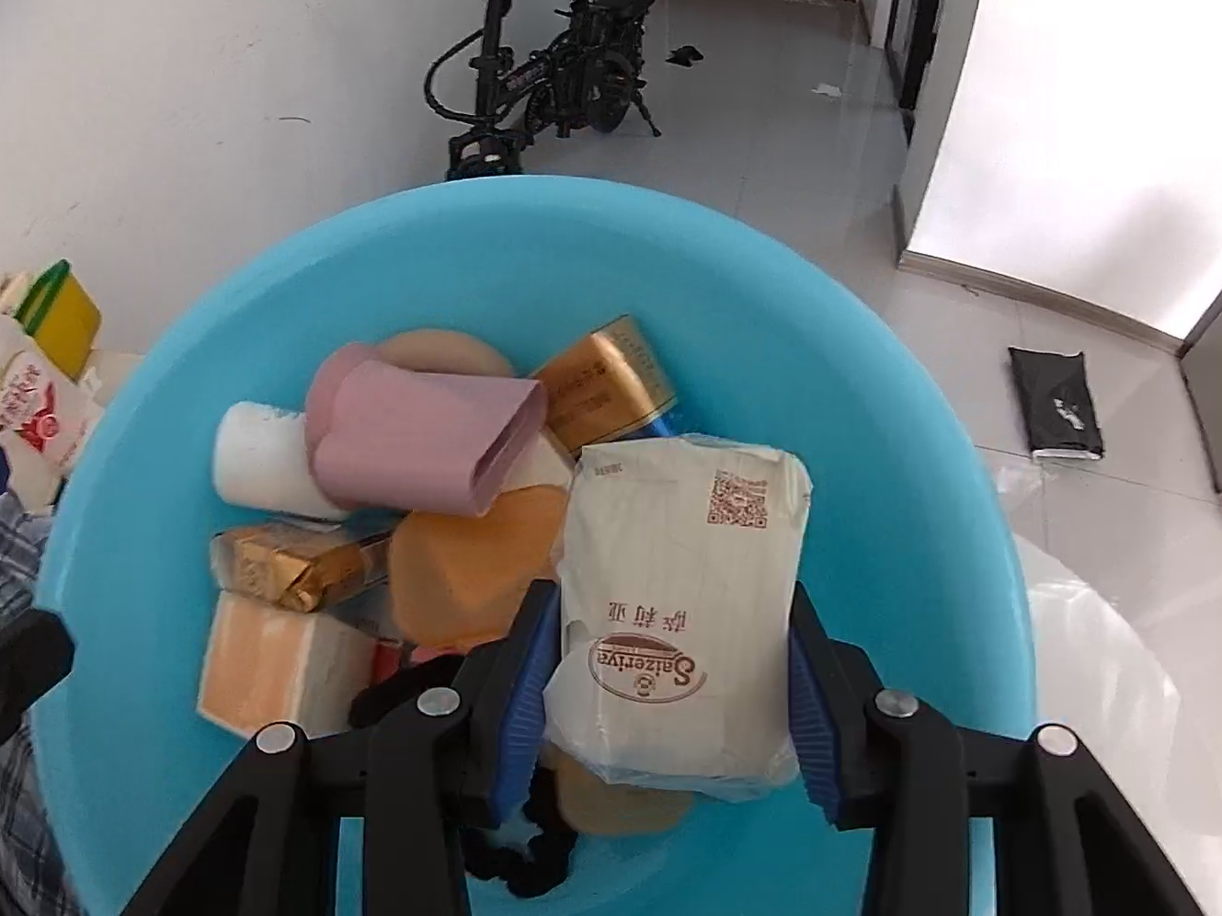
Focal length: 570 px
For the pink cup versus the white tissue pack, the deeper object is the pink cup.
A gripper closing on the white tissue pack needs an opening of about 4.6 cm.
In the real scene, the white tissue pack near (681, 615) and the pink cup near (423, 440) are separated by 9.4 cm, point to point.
